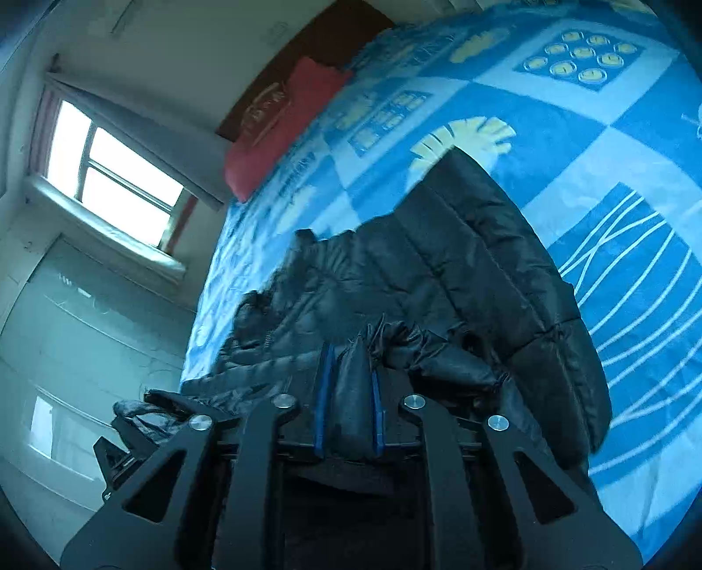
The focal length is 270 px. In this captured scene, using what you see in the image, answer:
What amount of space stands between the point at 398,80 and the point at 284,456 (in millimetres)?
665

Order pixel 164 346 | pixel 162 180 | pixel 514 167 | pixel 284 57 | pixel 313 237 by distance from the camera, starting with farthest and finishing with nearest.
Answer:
pixel 164 346 → pixel 162 180 → pixel 284 57 → pixel 313 237 → pixel 514 167

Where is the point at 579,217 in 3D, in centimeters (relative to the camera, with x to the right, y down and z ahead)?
(14.4, -4.3, 12.3)

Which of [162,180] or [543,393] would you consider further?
[162,180]

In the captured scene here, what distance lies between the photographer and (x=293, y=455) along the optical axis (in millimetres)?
63

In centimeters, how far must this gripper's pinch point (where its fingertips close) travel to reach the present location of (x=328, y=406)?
4.6

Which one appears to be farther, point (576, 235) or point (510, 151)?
point (510, 151)

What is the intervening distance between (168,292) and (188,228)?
29.66 inches

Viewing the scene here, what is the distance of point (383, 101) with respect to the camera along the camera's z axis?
1.527ft

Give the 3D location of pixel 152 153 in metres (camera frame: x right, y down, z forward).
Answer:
(-1.264, -0.831, 1.214)

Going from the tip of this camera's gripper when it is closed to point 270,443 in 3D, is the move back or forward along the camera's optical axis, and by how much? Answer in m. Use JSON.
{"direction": "back", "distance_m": 0.071}

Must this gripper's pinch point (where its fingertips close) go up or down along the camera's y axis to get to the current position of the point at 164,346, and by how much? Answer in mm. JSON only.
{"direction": "down", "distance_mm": 501}

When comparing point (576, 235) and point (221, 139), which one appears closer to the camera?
point (576, 235)

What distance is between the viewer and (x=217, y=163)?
4.626ft

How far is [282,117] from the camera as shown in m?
1.027

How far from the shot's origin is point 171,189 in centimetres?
167.7

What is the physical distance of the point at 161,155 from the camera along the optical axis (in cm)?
123.9

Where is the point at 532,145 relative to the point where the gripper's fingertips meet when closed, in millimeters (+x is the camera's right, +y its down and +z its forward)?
(149, -154, 39)

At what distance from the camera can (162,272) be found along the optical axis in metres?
1.860

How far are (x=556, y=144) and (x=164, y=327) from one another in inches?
106.05

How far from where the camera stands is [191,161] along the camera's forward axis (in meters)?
1.341

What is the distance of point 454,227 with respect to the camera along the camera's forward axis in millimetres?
162

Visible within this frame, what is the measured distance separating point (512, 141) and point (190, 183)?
70.67 inches

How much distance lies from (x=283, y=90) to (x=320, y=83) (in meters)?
0.220

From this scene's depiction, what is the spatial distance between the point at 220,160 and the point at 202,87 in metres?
0.516

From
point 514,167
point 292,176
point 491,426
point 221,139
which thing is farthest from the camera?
point 221,139

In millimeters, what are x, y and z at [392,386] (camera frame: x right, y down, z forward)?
(14, 35, 89)
